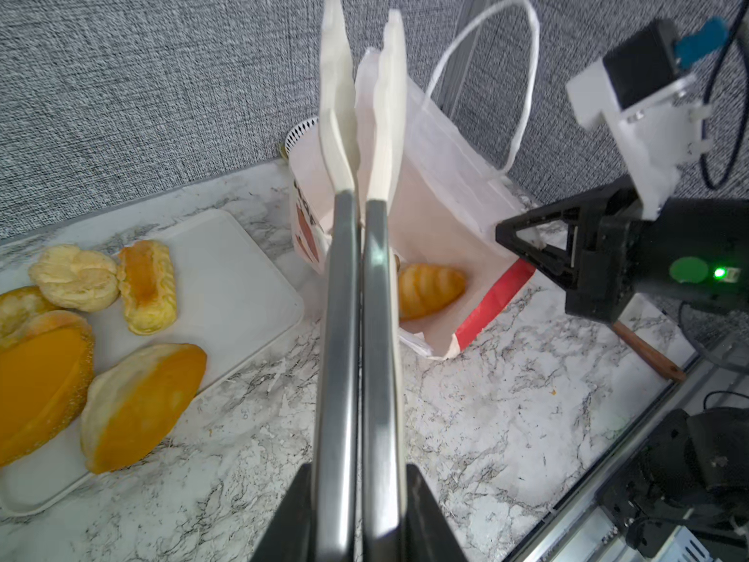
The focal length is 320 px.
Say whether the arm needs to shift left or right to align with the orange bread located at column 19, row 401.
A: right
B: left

B

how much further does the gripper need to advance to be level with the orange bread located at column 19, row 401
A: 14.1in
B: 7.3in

B

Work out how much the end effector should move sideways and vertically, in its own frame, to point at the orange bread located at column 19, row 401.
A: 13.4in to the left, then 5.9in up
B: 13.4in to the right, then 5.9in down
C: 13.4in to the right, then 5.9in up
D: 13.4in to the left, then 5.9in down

D

